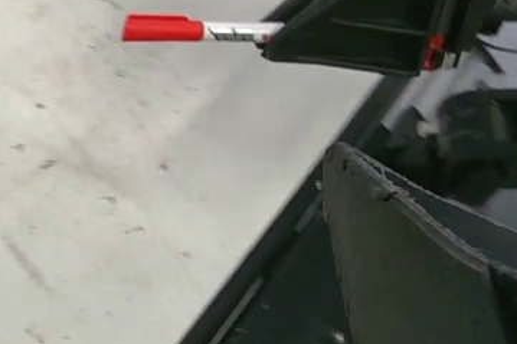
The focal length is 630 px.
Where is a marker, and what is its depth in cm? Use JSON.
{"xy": [147, 28], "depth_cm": 30.9}
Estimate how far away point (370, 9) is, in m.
0.317
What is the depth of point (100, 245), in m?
0.441
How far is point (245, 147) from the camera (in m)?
0.547
